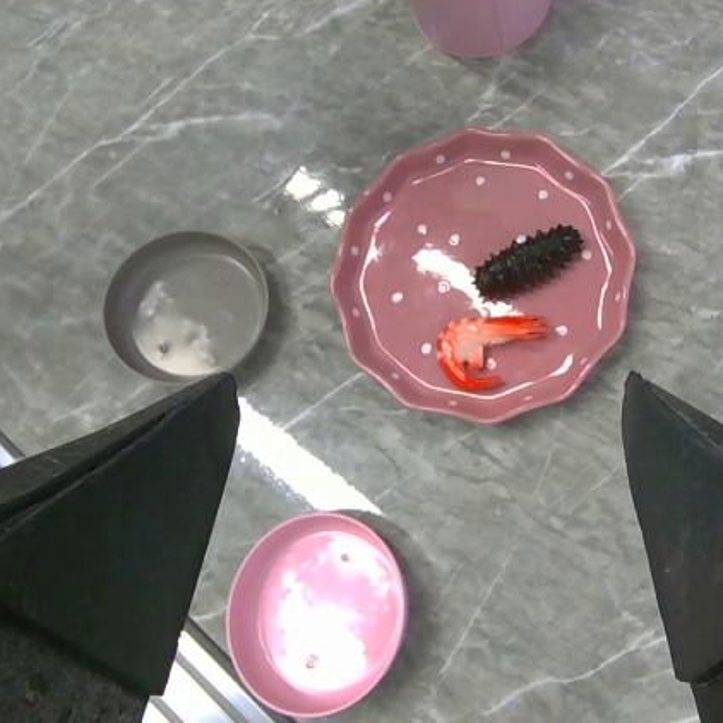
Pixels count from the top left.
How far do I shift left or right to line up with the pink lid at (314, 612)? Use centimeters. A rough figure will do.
left: 8cm
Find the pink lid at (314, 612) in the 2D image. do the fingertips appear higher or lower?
higher
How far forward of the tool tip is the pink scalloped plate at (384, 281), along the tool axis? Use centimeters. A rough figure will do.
23cm
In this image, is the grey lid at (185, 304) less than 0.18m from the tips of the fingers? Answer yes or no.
no
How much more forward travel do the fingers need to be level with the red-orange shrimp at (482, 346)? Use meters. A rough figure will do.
0.18m
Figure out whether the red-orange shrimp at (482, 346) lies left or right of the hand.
right
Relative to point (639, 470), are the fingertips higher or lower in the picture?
higher
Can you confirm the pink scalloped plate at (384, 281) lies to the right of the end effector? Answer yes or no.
no
